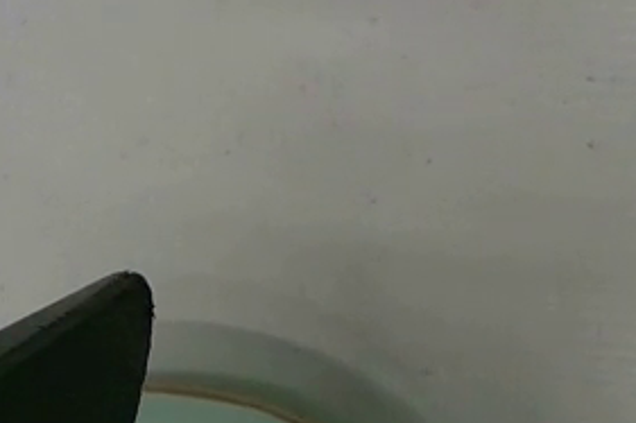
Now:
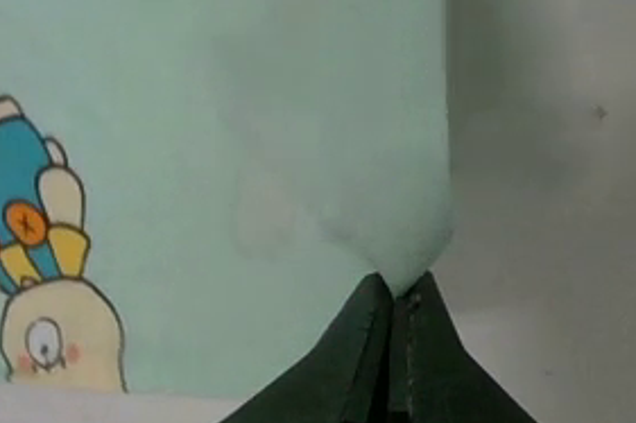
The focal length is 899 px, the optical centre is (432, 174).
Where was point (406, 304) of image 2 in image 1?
on the gripper
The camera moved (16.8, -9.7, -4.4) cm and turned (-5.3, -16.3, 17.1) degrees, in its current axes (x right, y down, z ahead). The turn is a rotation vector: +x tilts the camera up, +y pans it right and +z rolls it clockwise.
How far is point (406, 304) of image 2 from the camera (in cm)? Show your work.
Match in image 1: it moves with the camera, so can't triangulate
Depth ≈ 12.6 cm
